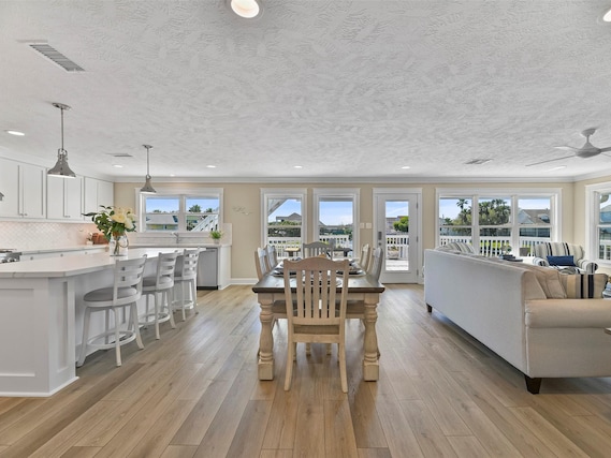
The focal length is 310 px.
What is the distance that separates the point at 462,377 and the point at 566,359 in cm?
73

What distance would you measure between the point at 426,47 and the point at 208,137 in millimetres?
2804

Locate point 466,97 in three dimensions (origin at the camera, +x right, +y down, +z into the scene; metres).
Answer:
(1.40, -1.15, 2.65)

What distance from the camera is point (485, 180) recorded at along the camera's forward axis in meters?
6.59

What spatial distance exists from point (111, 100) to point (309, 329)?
8.65ft

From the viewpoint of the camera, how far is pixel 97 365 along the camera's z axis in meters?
2.81

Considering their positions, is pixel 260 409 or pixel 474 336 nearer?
pixel 260 409

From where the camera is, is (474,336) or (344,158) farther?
(344,158)

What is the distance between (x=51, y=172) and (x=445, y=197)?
6.63 m

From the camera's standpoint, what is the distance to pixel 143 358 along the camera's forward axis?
9.66 ft

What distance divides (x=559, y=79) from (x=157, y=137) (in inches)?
163

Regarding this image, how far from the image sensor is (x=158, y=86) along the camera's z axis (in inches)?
100

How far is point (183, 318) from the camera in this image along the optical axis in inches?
163

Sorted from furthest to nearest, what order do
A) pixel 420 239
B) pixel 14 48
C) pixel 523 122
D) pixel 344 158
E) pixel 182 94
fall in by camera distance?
pixel 420 239
pixel 344 158
pixel 523 122
pixel 182 94
pixel 14 48

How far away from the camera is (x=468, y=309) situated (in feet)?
10.5

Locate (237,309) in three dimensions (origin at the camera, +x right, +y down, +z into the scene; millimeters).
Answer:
(-999, 1201, 4702)

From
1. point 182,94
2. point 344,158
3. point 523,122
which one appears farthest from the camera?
point 344,158

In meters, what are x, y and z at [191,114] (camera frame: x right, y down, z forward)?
(-1.13, -1.15, 3.16)

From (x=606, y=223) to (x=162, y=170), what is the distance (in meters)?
8.64

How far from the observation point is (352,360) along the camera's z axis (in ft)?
9.30

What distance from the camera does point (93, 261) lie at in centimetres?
301

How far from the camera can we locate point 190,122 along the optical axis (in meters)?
3.41

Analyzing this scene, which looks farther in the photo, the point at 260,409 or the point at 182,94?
the point at 182,94
